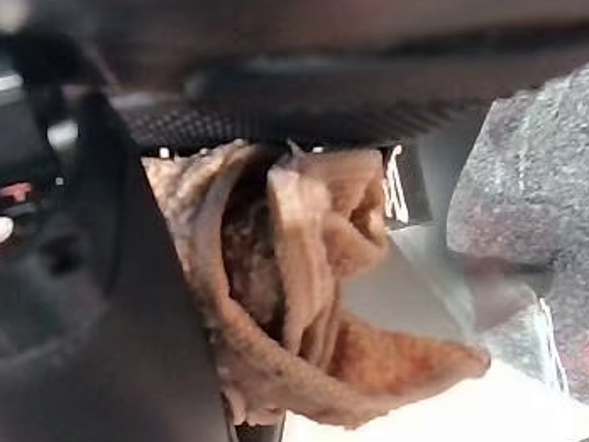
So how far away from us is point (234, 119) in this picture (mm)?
77 mm
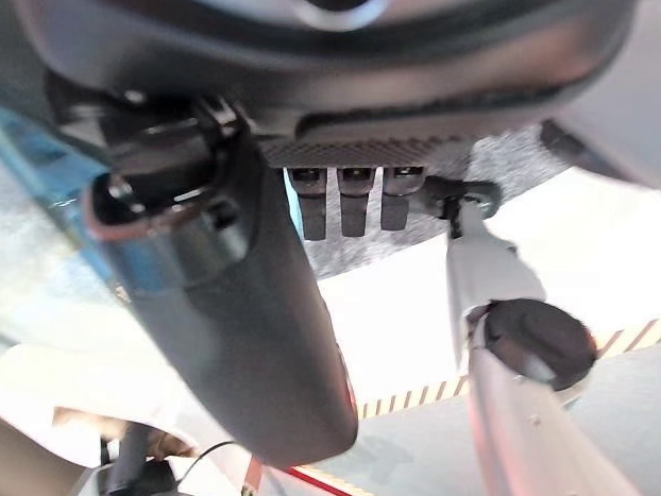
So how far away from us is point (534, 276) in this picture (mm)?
383 mm
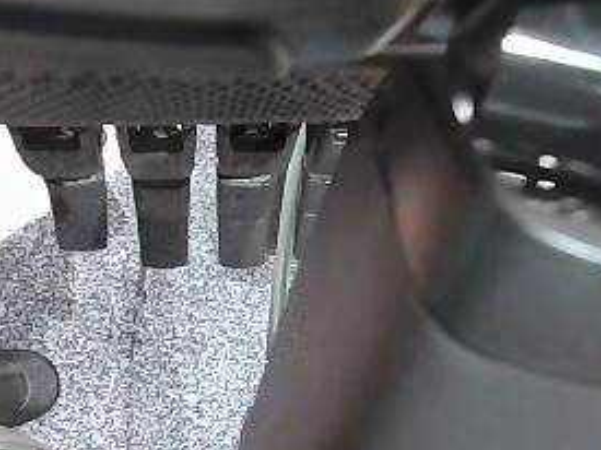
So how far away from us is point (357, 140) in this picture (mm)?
76 mm
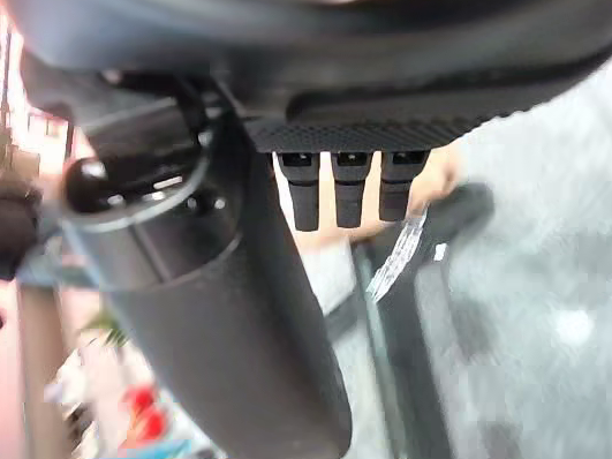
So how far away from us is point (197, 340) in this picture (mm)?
77 mm
